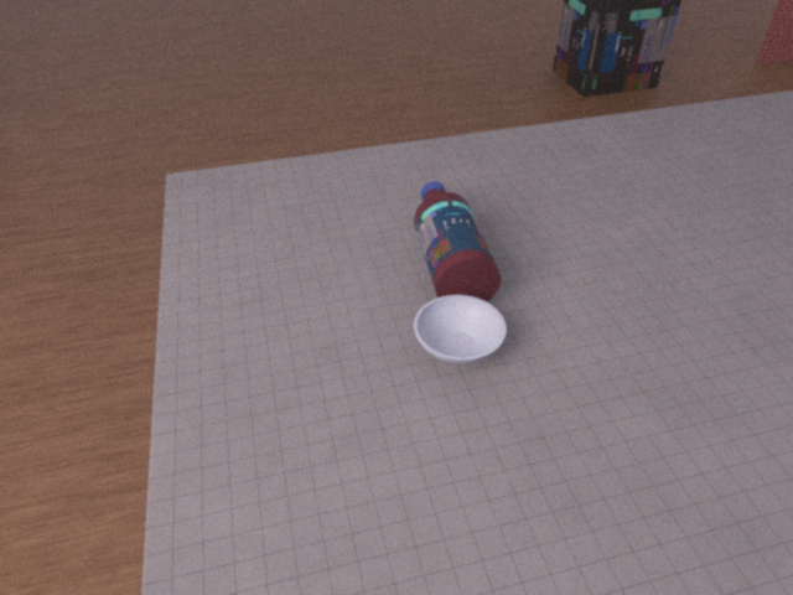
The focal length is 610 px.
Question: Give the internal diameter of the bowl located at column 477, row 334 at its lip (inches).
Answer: 3.1 inches

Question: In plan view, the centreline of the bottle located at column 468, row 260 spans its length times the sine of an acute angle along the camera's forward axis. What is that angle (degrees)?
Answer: 81 deg

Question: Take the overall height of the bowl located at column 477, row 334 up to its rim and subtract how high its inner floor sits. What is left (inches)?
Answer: 1.0 inches

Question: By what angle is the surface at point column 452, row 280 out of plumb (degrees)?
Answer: 0 deg

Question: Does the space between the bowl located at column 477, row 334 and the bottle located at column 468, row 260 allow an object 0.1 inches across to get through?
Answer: Yes

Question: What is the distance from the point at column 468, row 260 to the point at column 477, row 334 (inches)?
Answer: 2.8 inches

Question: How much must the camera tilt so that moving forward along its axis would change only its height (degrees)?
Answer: 48 deg

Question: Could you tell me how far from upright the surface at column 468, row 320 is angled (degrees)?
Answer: 51 deg

